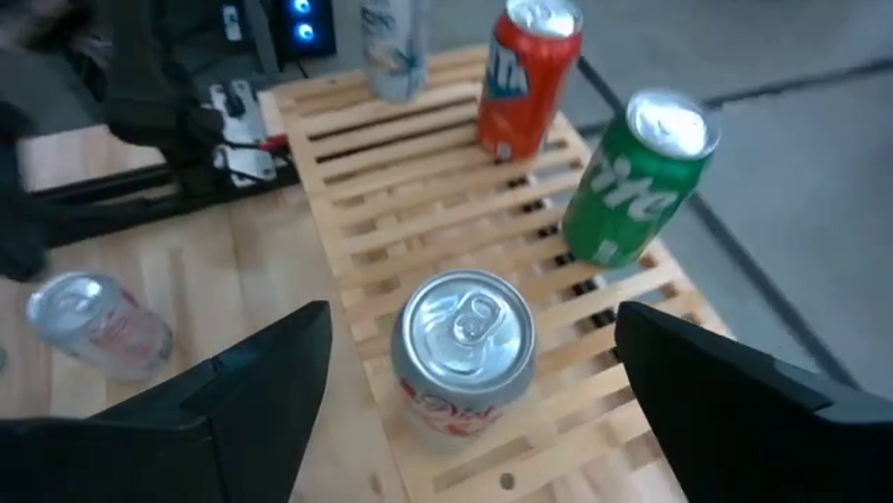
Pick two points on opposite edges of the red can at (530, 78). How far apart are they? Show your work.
Real size ≈ 5.7 cm
Edge pixels: (487, 70), (562, 85)
Size in pixels = √((562 − 487)² + (85 − 70)²) = 76 px
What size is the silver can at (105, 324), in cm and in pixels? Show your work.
Real size ≈ 12.5 cm
Edge pixels: (40, 288), (168, 359)
Size in pixels = √((168 − 40)² + (359 − 288)²) = 146 px
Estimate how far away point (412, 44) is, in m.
0.382
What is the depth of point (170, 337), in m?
0.452
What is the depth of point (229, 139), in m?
0.588
